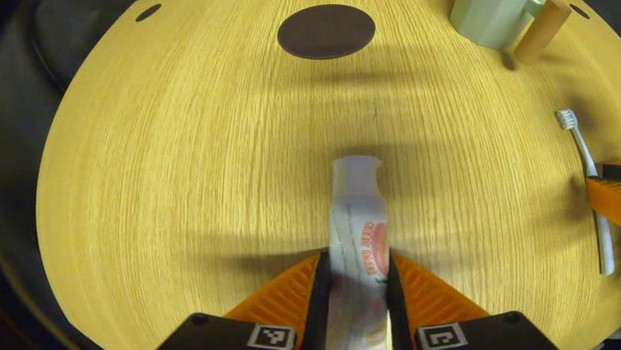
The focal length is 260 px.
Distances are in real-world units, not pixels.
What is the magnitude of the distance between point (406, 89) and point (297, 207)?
133 millimetres

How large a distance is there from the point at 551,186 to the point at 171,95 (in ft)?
1.21

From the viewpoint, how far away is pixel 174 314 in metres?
0.17

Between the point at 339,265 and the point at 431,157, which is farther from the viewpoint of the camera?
the point at 431,157

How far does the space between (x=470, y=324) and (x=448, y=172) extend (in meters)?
0.13

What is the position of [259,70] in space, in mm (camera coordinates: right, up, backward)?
(-50, 105, -210)

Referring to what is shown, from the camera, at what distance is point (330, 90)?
191 mm

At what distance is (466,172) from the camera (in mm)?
159

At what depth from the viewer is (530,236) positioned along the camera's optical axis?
0.449 ft

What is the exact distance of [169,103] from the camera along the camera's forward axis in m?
0.22

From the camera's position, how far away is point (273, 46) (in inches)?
8.49

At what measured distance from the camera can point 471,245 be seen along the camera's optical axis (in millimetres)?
146

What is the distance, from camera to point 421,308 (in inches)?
3.09

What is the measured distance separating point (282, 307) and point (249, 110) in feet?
0.55

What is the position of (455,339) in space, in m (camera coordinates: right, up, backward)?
(0.040, -0.058, -0.052)

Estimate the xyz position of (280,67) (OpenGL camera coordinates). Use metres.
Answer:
(-0.030, 0.106, -0.206)

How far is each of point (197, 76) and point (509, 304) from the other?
0.36m

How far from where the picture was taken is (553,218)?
13.4 cm

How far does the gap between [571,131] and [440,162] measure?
0.526 feet

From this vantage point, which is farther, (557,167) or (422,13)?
(422,13)

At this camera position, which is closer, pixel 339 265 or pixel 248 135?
pixel 339 265
